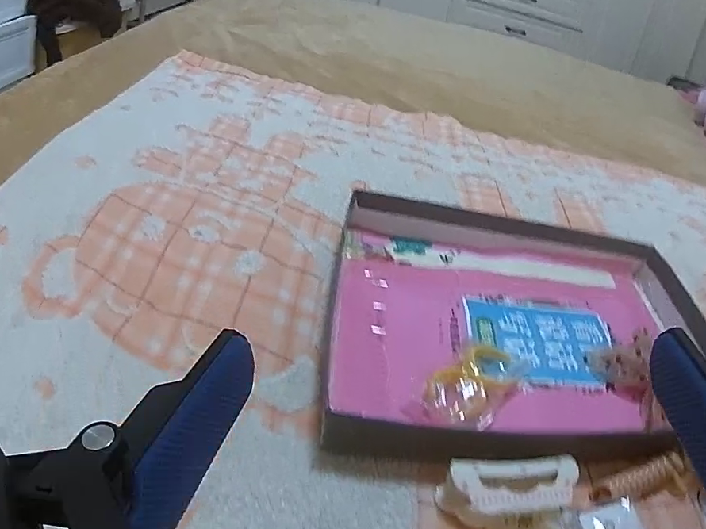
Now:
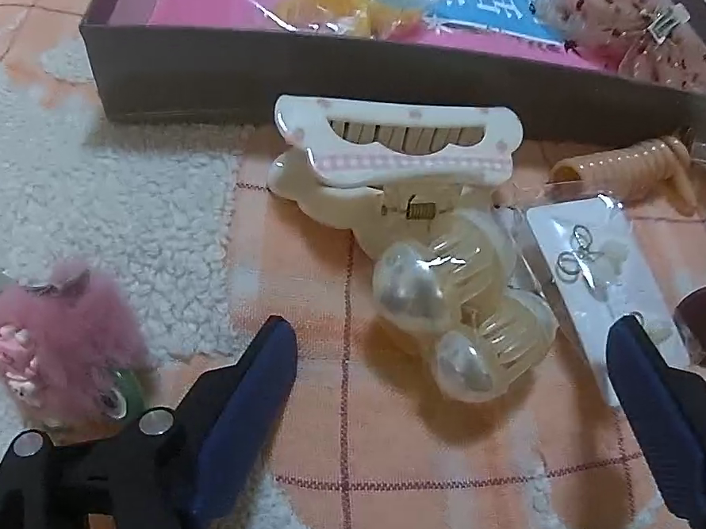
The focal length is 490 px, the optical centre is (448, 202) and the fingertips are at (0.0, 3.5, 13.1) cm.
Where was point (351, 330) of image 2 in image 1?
out of view
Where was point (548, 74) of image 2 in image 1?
[594, 437]
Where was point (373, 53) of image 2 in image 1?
[499, 437]
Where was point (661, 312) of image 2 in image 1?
out of view
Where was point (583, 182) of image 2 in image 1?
[611, 494]
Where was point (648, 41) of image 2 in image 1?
[662, 383]
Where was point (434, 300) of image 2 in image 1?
out of view
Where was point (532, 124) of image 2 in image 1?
[583, 457]
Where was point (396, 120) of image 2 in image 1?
[513, 475]
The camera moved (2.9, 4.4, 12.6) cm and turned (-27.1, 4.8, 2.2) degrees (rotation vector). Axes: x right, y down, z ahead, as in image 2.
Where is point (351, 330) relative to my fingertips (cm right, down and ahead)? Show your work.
In image 1: out of view, so can't triangulate
Depth by eye ~ 12.0 cm
Right of the camera ~ -2.5 cm
Down from the camera ~ 3.3 cm
From the fingertips = (right, down, depth) - fingertips = (-2.5, 3.3, 12.0) - (0.0, 3.5, 13.1) = (-2.5, -0.2, -1.1) cm
Would closing now pinch that exact spot? maybe
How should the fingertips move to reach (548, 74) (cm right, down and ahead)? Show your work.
In image 1: (594, 437)
Lens distortion: too large to triangulate
Depth by eye ~ 15.5 cm
Right of the camera ~ 3.3 cm
Down from the camera ~ -4.2 cm
From the fingertips = (right, down, depth) - fingertips = (3.3, -4.2, 15.5) - (0.0, 3.5, 13.1) = (3.3, -7.7, 2.4) cm
Would closing now pinch that exact spot? no
